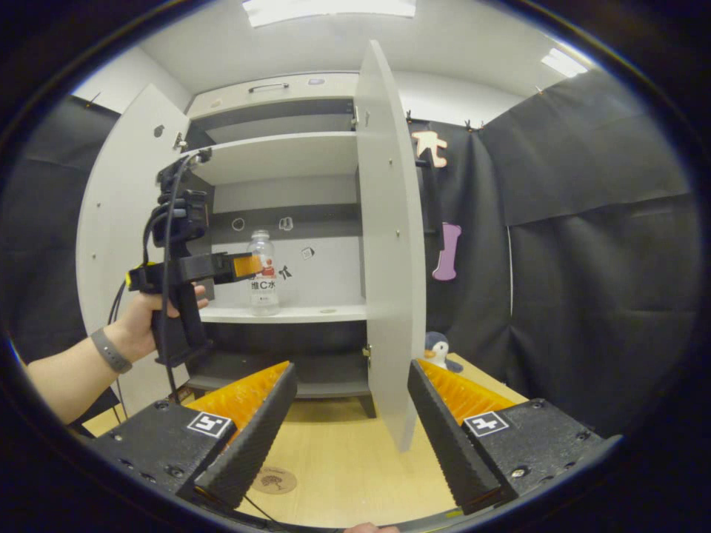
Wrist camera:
1. Estimate the distance from the camera to the spot at column 430, row 408. Answer in m.
0.09 m.
2. What's the distance from my viewpoint to the spot at column 244, row 369? Answer in m.
0.59 m.
3. Am I right that the spot at column 286, row 149 is closer to the camera than the spot at column 392, row 303, or not? (yes/no)
No.
4. Estimate how far from the lens the spot at column 439, row 292 is. Answer in m.
1.03 m.
5. Tell me how far into the scene the spot at column 531, row 182 sits, measured from the camera. Answer in m.
0.75 m.
6. Tell me the distance from the viewpoint to the spot at column 474, row 113. Answer in m.
1.08 m.
